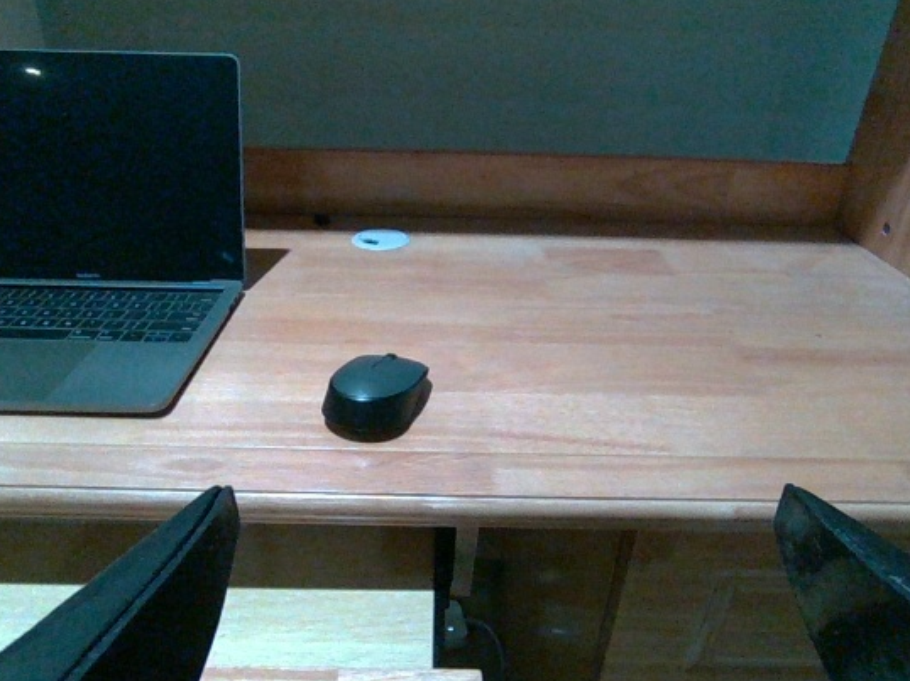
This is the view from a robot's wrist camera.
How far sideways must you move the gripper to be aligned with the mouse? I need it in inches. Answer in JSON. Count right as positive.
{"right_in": -1.8}

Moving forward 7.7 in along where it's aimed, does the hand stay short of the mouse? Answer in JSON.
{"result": true}

